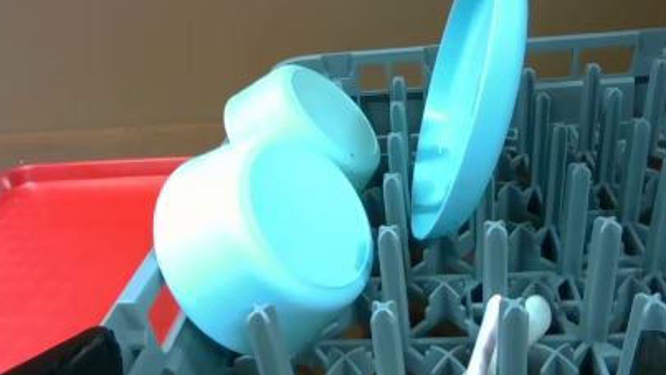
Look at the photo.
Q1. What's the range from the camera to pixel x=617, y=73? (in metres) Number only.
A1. 0.467

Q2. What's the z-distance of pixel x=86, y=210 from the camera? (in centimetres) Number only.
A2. 51.5

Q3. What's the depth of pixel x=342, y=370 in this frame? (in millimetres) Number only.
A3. 292

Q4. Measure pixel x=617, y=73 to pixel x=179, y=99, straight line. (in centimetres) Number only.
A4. 48.6

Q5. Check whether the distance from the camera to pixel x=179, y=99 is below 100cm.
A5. Yes.

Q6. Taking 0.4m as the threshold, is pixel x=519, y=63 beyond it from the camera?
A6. No.

